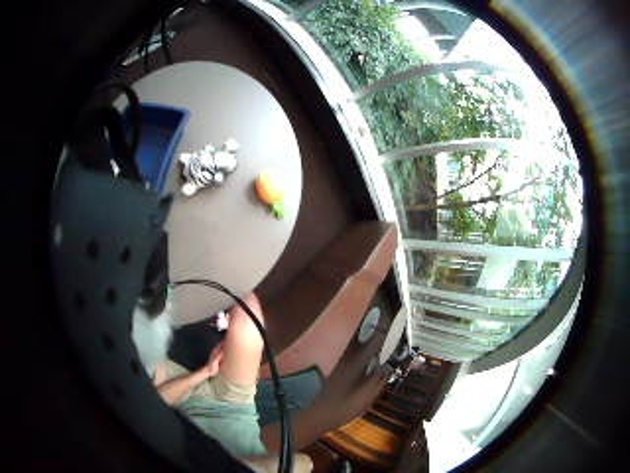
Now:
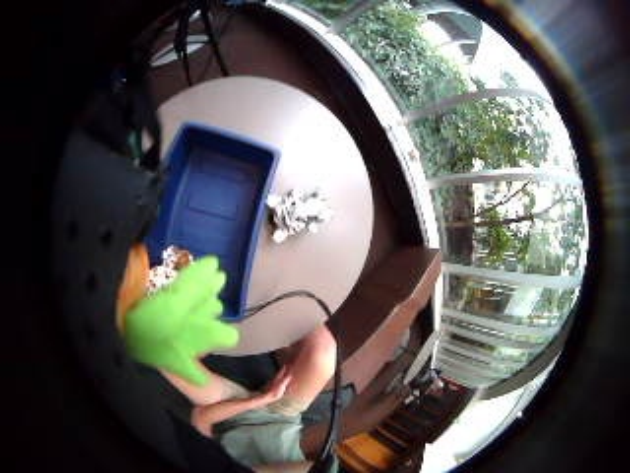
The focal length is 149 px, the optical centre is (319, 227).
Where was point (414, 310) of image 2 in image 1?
[373, 283]
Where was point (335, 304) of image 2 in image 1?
[264, 268]
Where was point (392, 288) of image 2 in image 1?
[345, 262]
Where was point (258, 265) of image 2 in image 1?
[173, 220]
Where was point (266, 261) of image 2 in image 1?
[179, 214]
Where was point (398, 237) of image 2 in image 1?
[353, 215]
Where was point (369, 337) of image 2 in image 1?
[320, 313]
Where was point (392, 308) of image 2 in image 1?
[345, 280]
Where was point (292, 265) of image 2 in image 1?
[206, 221]
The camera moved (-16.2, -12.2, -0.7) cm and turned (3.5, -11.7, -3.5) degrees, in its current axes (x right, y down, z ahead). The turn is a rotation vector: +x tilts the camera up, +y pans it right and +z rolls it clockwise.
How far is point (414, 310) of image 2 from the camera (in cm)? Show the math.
Match in image 1: (373, 283)
Lens distortion: too large to triangulate
Depth by eye: about 92.1 cm
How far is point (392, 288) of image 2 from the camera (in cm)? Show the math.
Match in image 1: (345, 262)
Lens distortion: too large to triangulate
Depth by eye: about 96.4 cm
